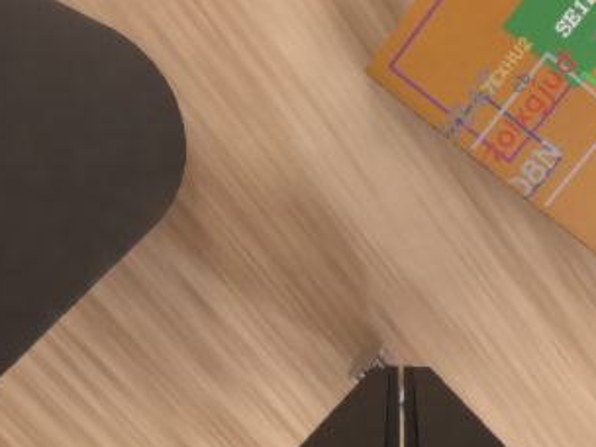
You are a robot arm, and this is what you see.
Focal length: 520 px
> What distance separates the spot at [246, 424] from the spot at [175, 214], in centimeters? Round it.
6 centimetres
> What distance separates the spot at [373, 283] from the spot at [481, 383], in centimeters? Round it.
4 centimetres
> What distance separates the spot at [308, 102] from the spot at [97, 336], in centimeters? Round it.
8 centimetres
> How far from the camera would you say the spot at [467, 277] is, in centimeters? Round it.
13 centimetres
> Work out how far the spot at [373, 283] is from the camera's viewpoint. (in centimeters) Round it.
13 centimetres
